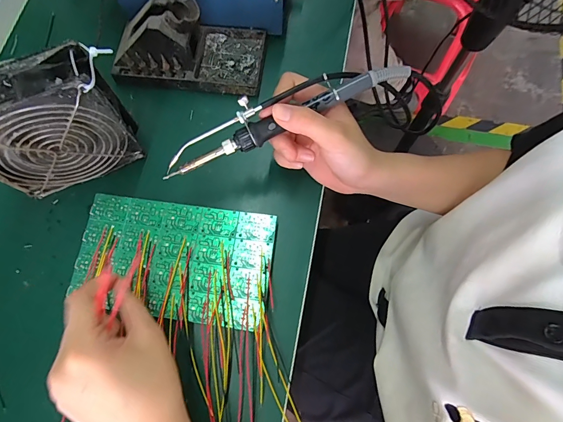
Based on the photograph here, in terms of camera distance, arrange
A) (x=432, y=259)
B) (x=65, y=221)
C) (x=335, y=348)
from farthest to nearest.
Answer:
(x=335, y=348)
(x=432, y=259)
(x=65, y=221)

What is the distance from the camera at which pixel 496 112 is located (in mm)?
1260

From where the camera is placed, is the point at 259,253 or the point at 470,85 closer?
the point at 259,253

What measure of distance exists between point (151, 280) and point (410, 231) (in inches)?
12.74

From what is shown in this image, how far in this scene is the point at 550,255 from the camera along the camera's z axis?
22.8 centimetres

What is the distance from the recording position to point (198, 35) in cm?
37.1

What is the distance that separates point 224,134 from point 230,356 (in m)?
0.186

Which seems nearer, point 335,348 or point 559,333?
point 559,333

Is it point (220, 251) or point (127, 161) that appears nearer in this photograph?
point (220, 251)

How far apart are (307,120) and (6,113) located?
216 millimetres

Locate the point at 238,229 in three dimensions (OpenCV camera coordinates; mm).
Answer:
(-40, 17, 313)

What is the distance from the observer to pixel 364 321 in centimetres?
42.9

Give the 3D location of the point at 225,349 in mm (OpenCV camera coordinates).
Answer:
(-48, 116, 285)

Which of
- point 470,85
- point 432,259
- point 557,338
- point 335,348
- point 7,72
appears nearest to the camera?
point 557,338

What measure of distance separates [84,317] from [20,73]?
0.181m

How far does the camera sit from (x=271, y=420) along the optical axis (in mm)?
278

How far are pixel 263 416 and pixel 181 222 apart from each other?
0.583 ft

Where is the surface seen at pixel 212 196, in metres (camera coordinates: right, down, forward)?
(-0.080, -0.017, 0.385)

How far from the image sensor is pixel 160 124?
1.175ft

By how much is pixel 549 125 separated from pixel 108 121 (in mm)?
400

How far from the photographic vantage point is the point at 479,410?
0.708 ft

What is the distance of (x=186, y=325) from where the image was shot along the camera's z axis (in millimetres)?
288

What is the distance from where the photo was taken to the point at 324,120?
0.891 feet
